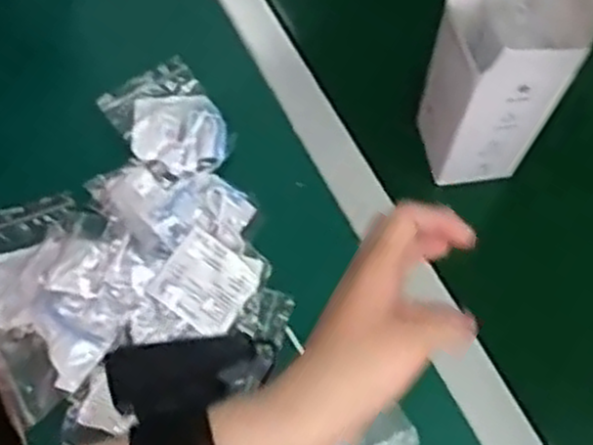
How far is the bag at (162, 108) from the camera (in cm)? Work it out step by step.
Edge pixels: (144, 72), (213, 171)
Physical size ≈ 10.9 cm
Size in the image = sqrt((213 - 144)^2 + (171 - 72)^2) = 121 px
Focal length ≈ 770 px
Depth = focal length * physical size / size in the image = 770 * 10.9 / 121 = 69.4 cm
